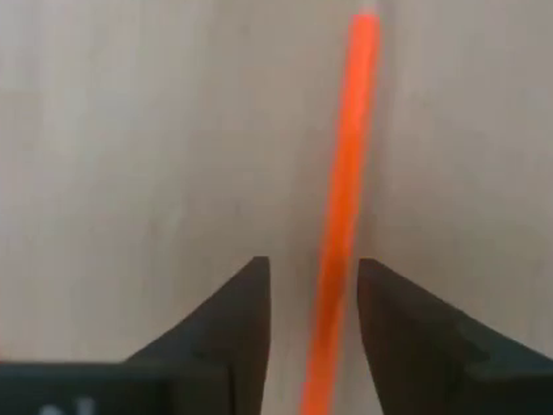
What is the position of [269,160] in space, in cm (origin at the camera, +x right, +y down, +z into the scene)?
(-0.2, -1.3, 11.9)

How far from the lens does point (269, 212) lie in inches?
4.74

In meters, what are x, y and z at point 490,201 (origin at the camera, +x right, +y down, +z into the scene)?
(0.057, -0.002, 0.115)

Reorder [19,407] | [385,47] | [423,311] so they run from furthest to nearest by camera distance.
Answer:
[385,47] > [423,311] > [19,407]

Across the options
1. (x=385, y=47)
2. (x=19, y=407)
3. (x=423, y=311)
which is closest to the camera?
(x=19, y=407)

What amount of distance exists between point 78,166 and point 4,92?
3.1 cm

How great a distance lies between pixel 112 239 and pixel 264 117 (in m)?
0.057

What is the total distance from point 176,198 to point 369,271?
2.28 inches

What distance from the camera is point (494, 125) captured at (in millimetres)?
113

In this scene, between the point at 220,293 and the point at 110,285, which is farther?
the point at 110,285

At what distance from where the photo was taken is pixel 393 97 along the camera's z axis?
0.115 m

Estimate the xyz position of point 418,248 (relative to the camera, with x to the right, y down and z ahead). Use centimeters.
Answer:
(3.9, 1.1, 11.7)

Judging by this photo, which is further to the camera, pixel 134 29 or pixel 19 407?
pixel 134 29

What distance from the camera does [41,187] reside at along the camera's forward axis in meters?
0.126

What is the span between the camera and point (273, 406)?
125 mm

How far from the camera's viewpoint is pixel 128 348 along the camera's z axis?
127mm

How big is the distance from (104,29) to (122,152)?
0.115 feet

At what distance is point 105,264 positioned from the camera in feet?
0.413

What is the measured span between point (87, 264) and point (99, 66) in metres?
0.058

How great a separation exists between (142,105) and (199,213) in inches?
1.36

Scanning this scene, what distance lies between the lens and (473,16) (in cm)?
11.1

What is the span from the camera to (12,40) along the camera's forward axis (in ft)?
0.405

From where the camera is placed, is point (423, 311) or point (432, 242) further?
point (432, 242)
